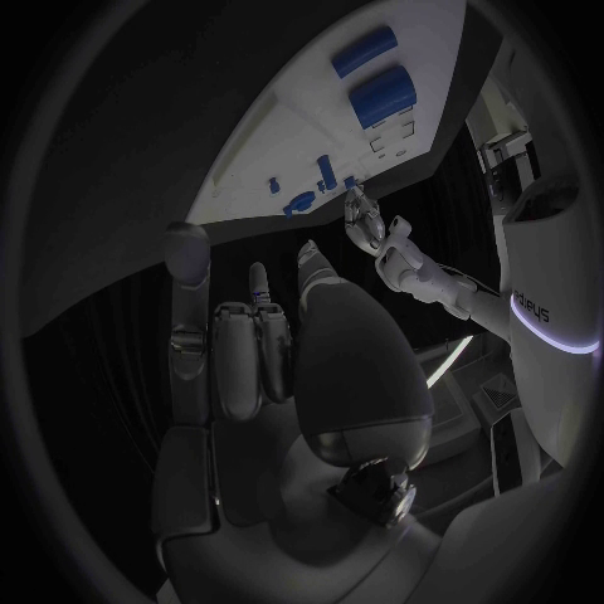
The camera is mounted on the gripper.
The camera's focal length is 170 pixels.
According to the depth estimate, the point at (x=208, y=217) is 9.7 in from the camera.
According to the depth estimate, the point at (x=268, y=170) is 7.2 in from the camera.
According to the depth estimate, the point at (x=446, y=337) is 44.4 in from the camera.
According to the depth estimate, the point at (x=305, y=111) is 4.9 in from the camera.
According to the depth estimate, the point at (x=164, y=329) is 28.4 in from the camera.
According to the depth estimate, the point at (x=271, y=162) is 6.7 in from the camera.
